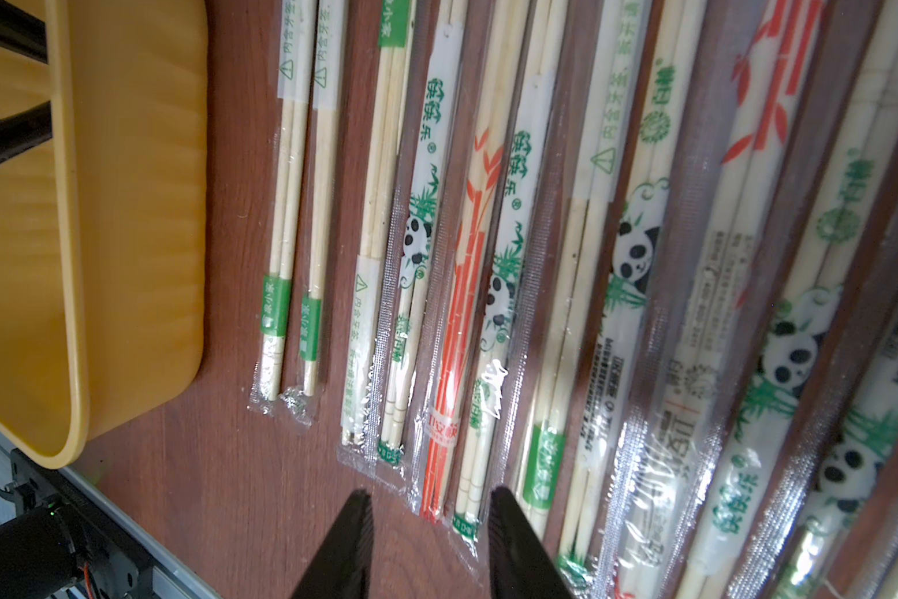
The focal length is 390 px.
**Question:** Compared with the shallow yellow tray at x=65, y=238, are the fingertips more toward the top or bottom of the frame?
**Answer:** Bottom.

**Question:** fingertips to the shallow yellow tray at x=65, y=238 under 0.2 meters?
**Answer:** Yes.

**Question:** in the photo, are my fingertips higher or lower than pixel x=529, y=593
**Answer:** Higher.

